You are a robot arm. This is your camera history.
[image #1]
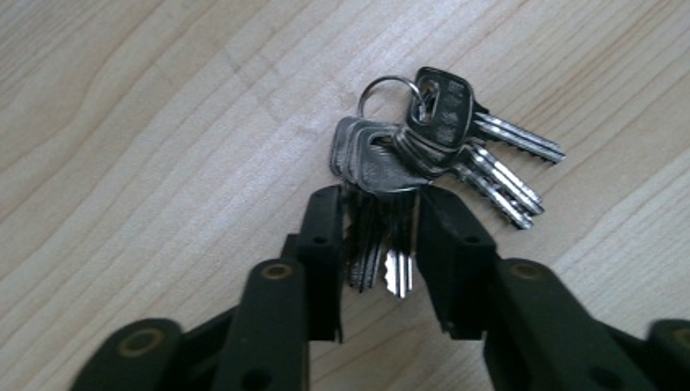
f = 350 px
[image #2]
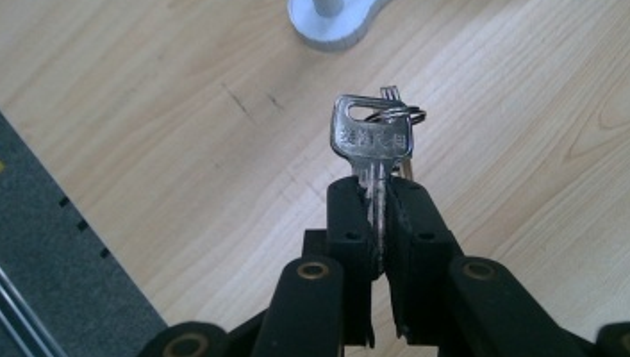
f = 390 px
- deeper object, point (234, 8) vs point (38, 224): Point (38, 224)
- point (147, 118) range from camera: 0.30 meters
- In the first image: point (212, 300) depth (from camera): 0.11 meters
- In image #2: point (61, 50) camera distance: 0.33 meters
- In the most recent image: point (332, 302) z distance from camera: 0.06 meters
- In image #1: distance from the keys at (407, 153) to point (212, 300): 0.08 meters
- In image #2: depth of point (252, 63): 0.29 meters
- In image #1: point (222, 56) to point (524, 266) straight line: 0.10 meters
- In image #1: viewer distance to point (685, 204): 0.11 meters
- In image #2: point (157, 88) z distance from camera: 0.30 meters
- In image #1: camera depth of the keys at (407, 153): 0.09 meters
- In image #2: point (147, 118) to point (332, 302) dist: 0.28 meters
